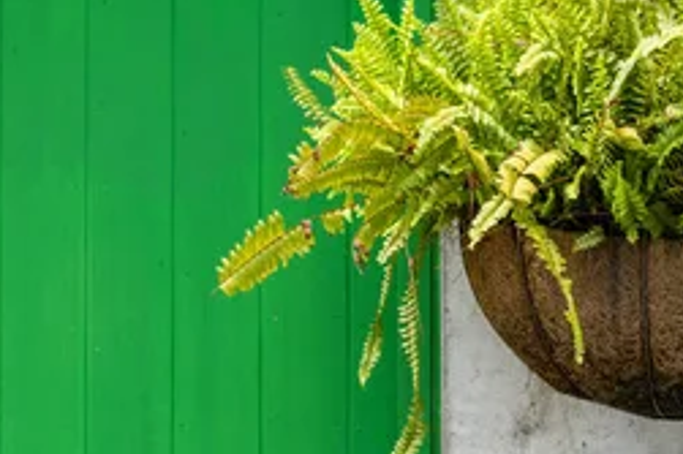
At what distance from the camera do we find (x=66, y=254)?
3132 mm

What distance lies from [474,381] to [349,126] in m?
0.72

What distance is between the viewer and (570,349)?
7.69 ft

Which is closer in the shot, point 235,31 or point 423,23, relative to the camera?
point 423,23

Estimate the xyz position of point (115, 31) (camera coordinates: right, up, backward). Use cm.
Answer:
(-40, 35, -312)

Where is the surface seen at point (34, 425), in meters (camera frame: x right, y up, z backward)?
(-0.55, -0.35, -3.15)

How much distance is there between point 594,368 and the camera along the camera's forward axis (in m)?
2.33

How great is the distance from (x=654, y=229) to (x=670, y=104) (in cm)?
17

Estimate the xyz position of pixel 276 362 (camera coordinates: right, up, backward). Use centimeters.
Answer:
(-12, -24, -312)

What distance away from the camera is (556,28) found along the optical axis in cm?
229

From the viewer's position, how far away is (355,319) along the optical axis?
3102 mm

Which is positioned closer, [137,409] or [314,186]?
[314,186]

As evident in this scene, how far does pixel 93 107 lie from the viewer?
3.12m

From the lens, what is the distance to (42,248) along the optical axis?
10.3ft

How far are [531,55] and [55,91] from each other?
1.16 metres

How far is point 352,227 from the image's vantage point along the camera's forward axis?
121 inches

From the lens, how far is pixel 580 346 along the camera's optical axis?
7.45ft

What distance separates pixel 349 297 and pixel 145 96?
0.51 m

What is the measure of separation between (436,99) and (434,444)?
2.81 feet

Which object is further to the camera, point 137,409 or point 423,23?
point 137,409

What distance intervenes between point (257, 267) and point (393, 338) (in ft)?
2.07
